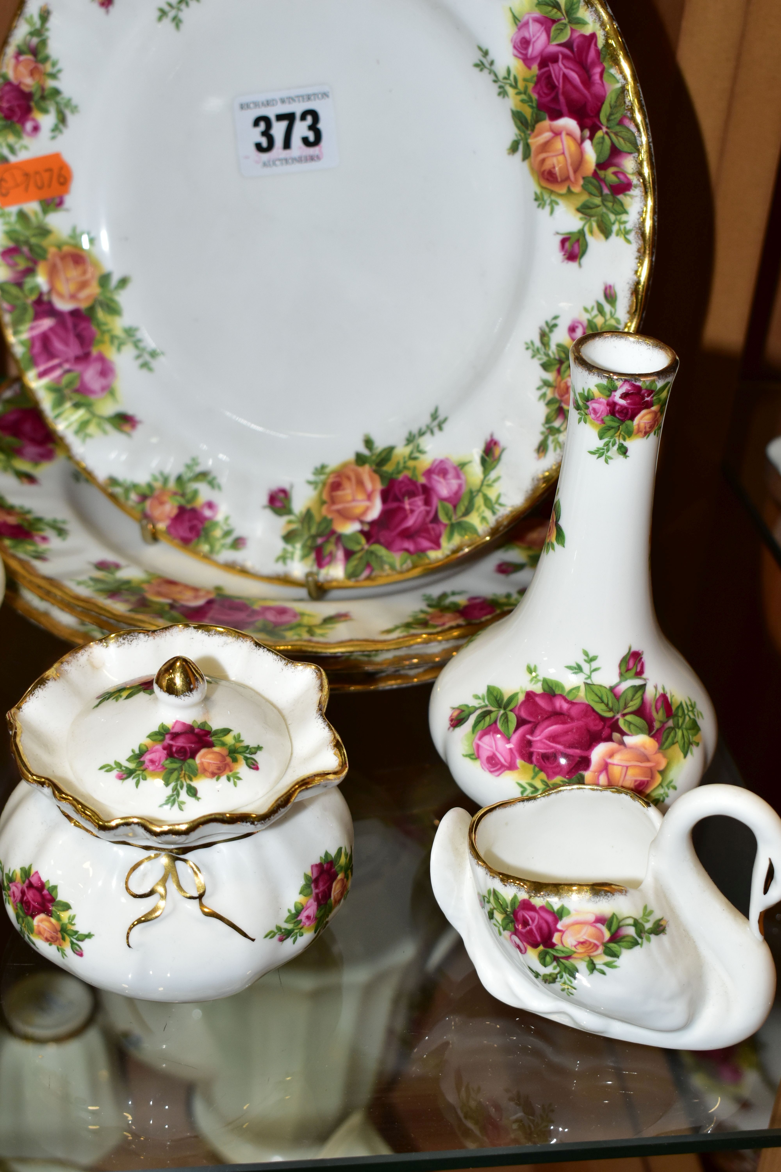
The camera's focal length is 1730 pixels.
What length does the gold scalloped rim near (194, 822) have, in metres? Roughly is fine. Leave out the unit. 0.11
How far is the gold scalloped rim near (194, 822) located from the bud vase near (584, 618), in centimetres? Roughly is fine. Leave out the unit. 17
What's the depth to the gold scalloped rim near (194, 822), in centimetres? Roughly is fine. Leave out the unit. 55
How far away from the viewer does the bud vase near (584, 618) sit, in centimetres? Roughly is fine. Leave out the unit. 64
